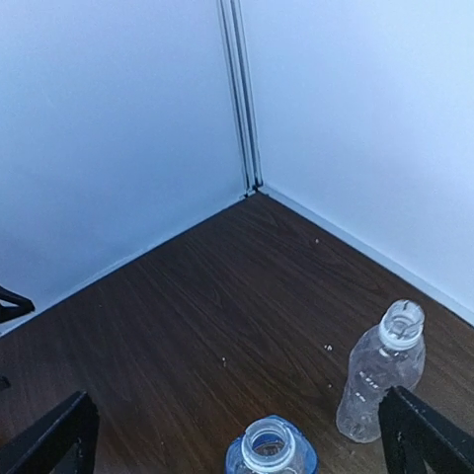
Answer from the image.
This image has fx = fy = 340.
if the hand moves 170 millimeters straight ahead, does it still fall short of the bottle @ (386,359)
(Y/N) N
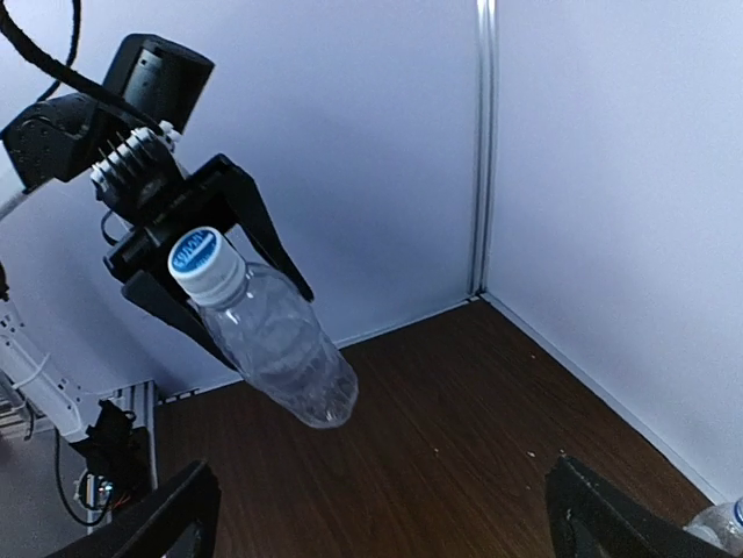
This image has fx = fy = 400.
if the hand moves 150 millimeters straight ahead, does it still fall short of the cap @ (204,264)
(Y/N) N
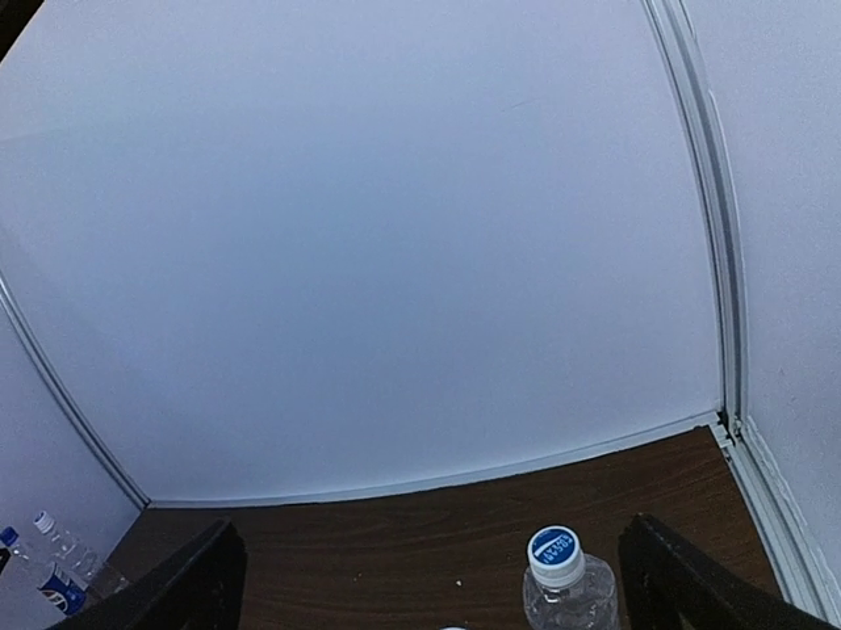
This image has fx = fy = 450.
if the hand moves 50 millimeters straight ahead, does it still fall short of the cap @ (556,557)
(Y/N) Y
